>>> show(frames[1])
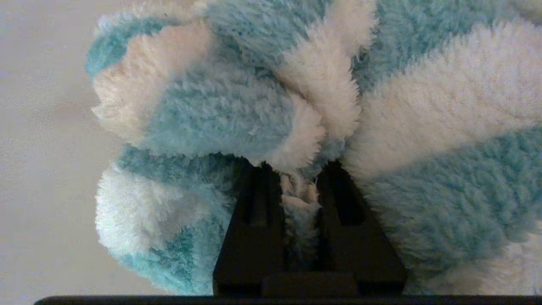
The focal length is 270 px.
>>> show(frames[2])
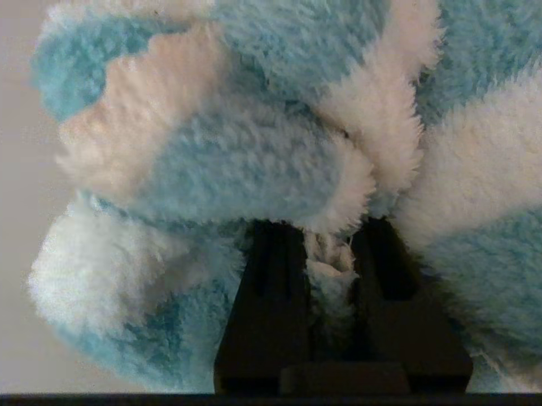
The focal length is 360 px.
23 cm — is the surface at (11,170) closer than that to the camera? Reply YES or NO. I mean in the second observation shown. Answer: YES
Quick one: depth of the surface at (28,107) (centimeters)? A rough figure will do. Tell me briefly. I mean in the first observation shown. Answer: It's 13 cm away.
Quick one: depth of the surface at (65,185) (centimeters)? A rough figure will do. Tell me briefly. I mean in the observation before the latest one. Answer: Around 12 cm.
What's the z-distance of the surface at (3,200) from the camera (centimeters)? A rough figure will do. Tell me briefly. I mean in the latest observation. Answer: I'd estimate 15 cm.
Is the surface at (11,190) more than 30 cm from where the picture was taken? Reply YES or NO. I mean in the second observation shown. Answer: NO
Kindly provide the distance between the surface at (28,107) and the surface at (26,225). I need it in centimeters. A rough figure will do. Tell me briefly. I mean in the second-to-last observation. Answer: Around 6 cm.
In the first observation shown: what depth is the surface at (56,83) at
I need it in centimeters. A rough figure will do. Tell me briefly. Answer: The surface at (56,83) sits about 13 cm away.
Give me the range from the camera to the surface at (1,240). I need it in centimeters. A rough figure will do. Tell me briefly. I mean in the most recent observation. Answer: It's 15 cm away.
